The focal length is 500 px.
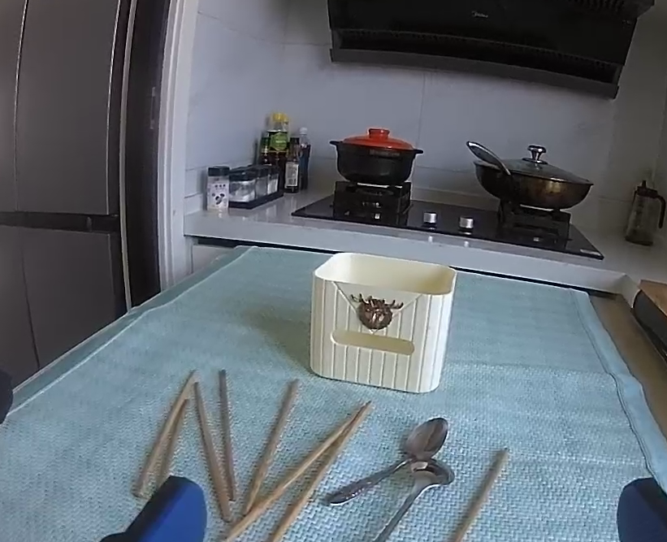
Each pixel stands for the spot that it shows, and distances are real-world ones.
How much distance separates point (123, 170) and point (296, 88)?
71.3 cm

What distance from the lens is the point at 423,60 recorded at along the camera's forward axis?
1.414 metres

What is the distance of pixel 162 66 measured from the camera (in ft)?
3.409

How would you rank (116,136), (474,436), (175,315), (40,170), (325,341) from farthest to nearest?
1. (40,170)
2. (116,136)
3. (175,315)
4. (325,341)
5. (474,436)

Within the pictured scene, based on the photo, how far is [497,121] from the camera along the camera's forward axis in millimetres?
1478

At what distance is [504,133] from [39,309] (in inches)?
61.31

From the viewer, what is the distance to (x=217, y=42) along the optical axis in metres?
1.192

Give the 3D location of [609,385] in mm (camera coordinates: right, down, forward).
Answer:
(375, 151, 594)

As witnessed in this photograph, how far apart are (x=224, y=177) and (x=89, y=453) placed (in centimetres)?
89.0

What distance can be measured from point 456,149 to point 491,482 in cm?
129.4

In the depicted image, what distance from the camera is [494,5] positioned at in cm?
121.5

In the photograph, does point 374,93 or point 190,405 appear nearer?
point 190,405

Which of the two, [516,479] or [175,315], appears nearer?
[516,479]

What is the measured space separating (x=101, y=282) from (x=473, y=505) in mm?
1159

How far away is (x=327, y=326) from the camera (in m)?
0.584

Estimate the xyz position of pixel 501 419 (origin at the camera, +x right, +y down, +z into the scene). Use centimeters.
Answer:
(18.8, 16.7, 52.3)

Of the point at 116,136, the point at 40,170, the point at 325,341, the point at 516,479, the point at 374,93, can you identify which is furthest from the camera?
the point at 374,93

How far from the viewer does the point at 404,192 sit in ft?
4.497

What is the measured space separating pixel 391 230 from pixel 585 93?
2.751 ft

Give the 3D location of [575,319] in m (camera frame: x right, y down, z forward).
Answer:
(0.438, 0.082, 0.829)

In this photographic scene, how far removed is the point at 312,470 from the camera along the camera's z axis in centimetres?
43.0

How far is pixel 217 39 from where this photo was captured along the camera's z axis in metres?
1.183

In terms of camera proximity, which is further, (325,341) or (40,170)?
(40,170)
